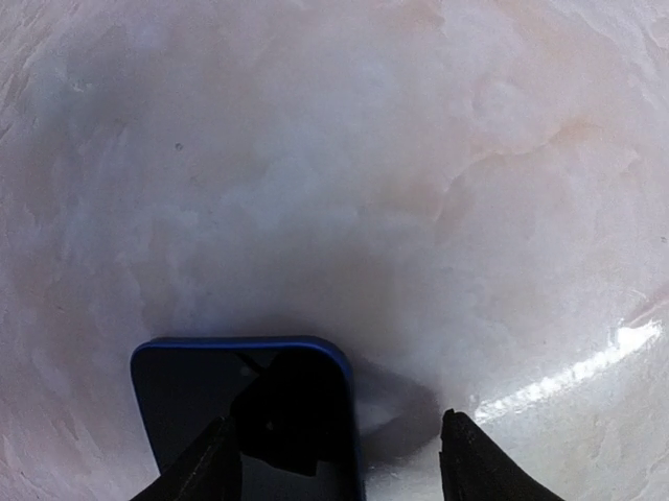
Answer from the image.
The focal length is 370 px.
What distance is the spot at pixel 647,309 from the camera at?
Roughly 0.090 meters from the viewpoint.

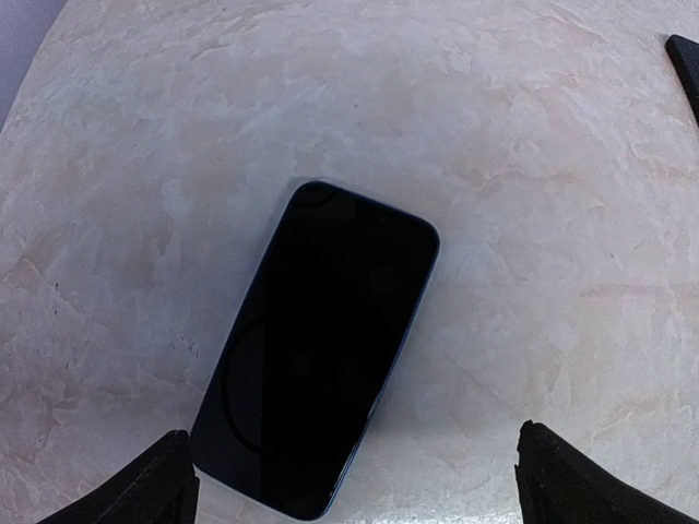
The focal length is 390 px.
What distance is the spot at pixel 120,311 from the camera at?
Roughly 0.176 meters from the viewpoint.

